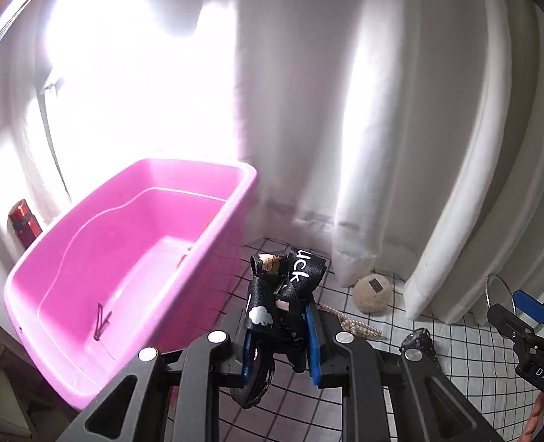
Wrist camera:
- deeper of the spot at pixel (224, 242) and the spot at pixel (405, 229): the spot at pixel (405, 229)
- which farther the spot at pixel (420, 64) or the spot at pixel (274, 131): the spot at pixel (274, 131)
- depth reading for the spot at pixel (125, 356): 10.6 centimetres
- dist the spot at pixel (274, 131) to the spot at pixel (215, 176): 11.8 centimetres
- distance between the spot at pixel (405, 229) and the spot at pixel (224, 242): 31.2 centimetres
